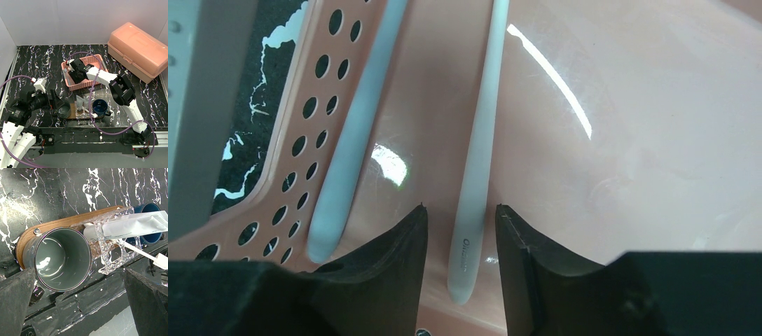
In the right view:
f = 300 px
Operator: Is the pink basket near x=322, y=105 positioned to the left or right of the gripper in this frame?
Robot: left
Operator: Operator question: is the toothbrush near x=479, y=140 on the right of the gripper? Answer yes or no.
Robot: yes
Operator: Along the tool's pointing axis, how far past the tip is the toothbrush near x=479, y=140 in cm?
Robot: 1.9
Operator: How far past the fingertips, in the pointing direction, is the pink basket near x=322, y=105 in cm?
Robot: 0.6
